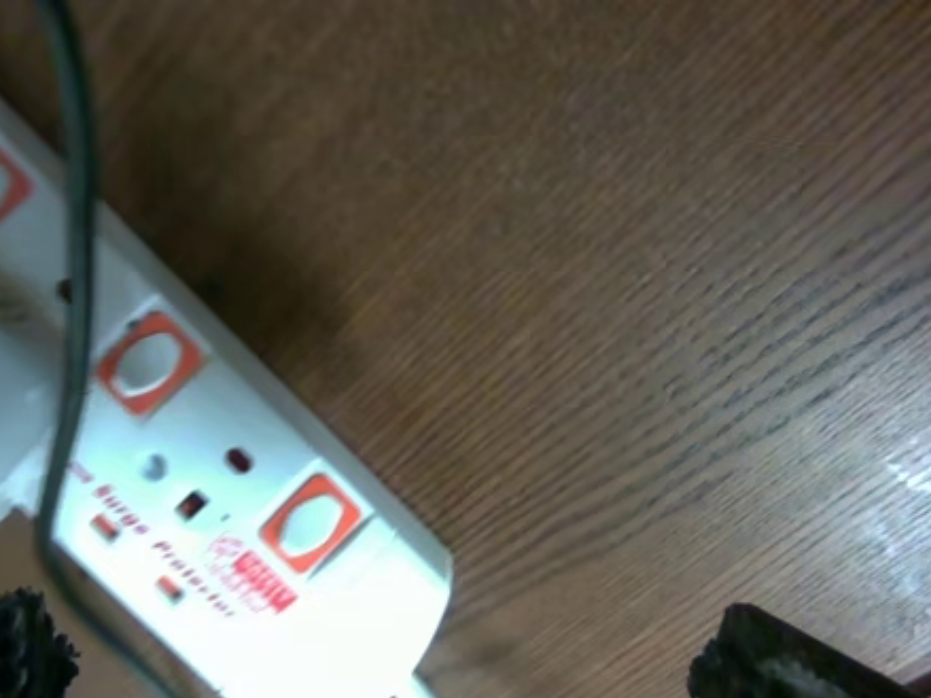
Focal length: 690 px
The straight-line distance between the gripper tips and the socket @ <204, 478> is 8 cm.
